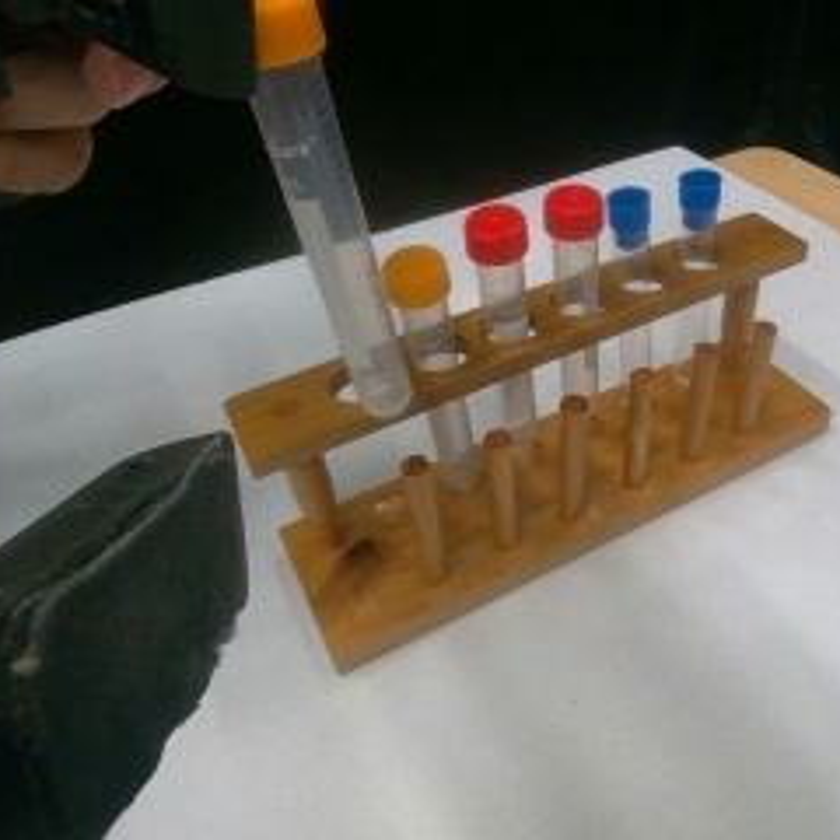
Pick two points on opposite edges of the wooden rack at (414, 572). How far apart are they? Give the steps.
Physical size ≈ 21.2 cm
Edge pixels: (282, 536), (770, 325)
Apparent size = √((770 − 282)² + (536 − 325)²) = 532 px
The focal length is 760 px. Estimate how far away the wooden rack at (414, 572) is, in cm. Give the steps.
Depth = focal length × physical size / apparent size = 760 × 21.2 / 532 = 30.3 cm
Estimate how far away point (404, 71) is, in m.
1.114
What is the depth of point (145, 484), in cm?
7.3
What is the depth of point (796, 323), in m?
0.421
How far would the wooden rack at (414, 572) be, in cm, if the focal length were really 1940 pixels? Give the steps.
Depth = focal length × physical size / apparent size = 1940 × 21.2 / 532 = 77.3 cm
